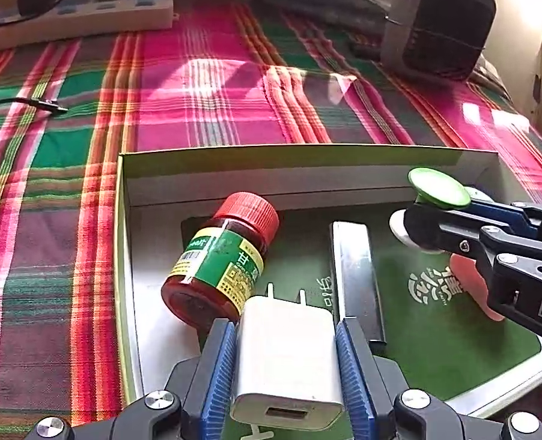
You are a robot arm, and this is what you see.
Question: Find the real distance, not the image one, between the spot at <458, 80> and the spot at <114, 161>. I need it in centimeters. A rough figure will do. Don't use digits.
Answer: Thirty-six centimetres

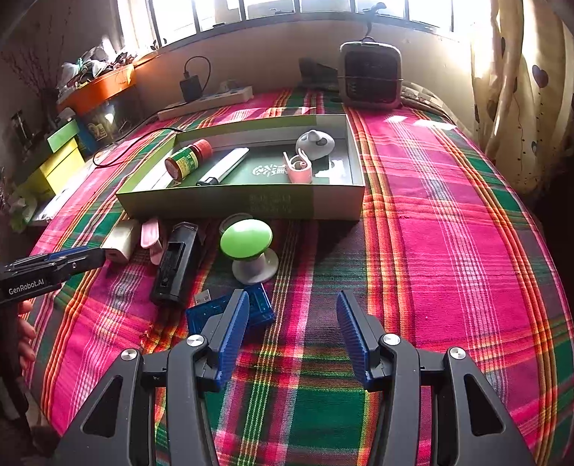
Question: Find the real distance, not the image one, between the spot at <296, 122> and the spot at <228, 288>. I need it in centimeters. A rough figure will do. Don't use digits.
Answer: Twenty-one centimetres

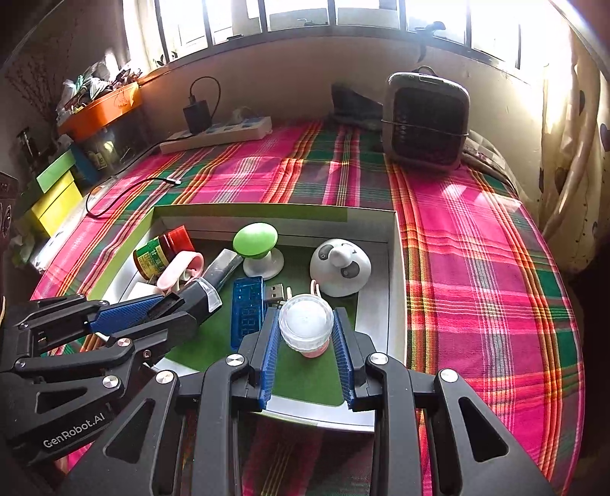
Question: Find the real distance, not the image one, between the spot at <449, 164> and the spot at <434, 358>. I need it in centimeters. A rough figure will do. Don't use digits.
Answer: Twenty-six centimetres

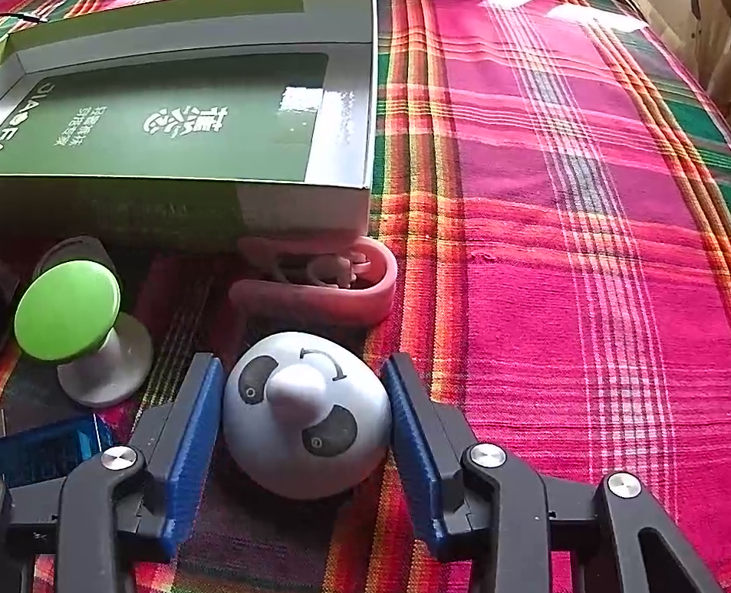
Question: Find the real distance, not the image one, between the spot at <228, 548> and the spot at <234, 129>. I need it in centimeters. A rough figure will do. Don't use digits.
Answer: Sixteen centimetres

